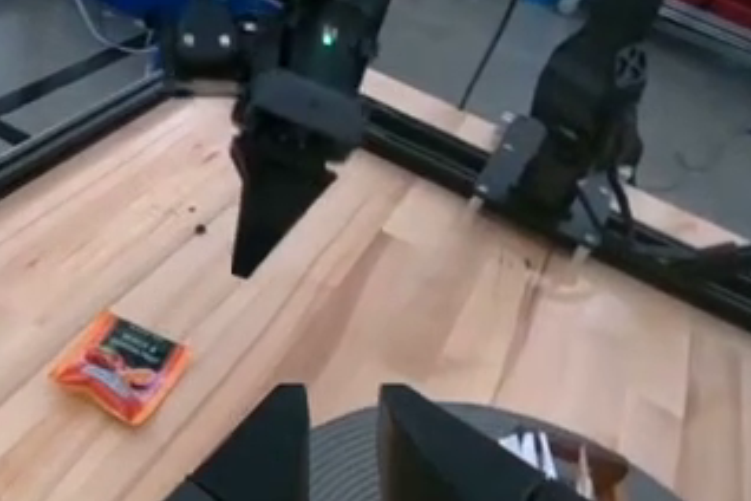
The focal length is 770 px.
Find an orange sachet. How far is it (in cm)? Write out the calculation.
Pixel: (119, 365)
Edges: (79, 340), (167, 391)
Size in pixels = sqrt((167 - 79)^2 + (391 - 340)^2) = 102 px
Real size: about 6.6 cm
Depth = focal length * real size / size in pixels = 770 * 6.6 / 102 = 49.8 cm
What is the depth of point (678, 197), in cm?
279.3
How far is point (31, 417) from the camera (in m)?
0.44
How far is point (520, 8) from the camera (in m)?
4.13
